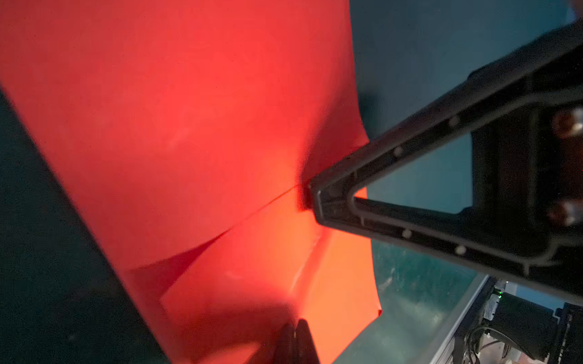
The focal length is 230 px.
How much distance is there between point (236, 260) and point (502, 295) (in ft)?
1.33

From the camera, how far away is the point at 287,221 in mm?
85

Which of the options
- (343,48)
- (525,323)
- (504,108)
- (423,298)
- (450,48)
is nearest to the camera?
(504,108)

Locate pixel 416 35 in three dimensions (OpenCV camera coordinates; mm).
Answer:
(63, -68, 117)

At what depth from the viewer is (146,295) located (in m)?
0.06

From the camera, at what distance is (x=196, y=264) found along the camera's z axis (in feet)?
0.22

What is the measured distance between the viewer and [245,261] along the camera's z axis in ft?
0.25

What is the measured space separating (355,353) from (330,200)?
10.3 cm

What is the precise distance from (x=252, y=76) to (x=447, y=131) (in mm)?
56

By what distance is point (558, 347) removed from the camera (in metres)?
0.25

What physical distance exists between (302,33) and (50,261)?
8.5 centimetres

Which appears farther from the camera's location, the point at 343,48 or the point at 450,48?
the point at 450,48

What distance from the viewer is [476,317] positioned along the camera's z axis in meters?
0.28

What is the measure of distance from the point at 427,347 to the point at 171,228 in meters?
0.26

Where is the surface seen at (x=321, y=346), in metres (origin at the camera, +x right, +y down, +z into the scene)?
(0.015, 0.076, 0.110)

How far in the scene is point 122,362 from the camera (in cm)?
5.9

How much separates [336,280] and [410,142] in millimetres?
70

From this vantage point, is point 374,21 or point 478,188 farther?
point 374,21

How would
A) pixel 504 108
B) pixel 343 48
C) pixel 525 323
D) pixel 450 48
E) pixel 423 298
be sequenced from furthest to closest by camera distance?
pixel 525 323 > pixel 423 298 > pixel 450 48 > pixel 343 48 > pixel 504 108

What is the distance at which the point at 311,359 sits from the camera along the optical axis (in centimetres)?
6.8

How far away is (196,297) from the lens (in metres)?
0.07

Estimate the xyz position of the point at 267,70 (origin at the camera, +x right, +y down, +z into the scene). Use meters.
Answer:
(-0.007, -0.031, 0.069)

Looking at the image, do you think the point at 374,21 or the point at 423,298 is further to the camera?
the point at 423,298
